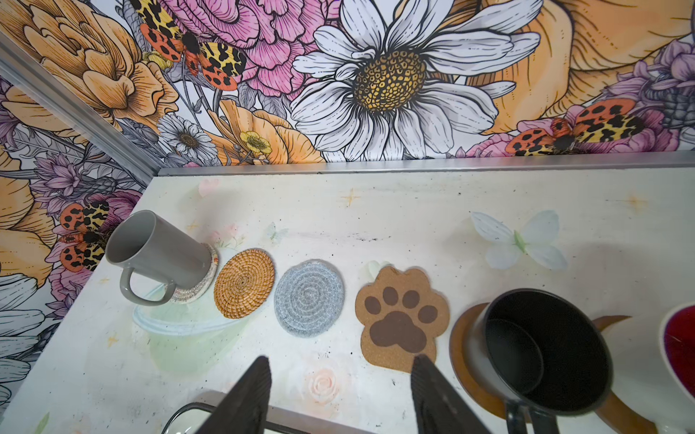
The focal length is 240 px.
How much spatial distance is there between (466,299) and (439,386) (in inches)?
10.67

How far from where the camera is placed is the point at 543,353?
25.1cm

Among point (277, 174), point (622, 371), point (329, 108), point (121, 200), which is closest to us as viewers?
point (622, 371)

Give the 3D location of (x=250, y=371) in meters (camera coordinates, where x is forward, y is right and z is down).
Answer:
(0.081, -0.030, 0.044)

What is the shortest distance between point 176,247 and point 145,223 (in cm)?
6.0

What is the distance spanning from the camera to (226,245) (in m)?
0.449

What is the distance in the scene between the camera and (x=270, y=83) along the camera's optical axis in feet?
1.255

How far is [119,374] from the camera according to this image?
38.4 cm

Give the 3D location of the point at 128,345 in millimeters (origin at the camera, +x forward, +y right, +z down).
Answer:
(405, -353, 179)

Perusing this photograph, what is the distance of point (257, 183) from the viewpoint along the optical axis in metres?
0.505

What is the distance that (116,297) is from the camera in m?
0.461

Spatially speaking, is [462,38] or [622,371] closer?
[622,371]

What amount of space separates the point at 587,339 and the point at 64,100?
86.2 centimetres

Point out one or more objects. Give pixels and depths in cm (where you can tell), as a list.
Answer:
- black cup (545, 345): 24.6 cm
- brown disc (462, 338)

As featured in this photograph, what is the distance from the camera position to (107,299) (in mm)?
464

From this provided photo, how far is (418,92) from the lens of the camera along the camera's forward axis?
0.348 metres

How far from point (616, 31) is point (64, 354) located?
889 mm

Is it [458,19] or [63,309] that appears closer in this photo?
[458,19]
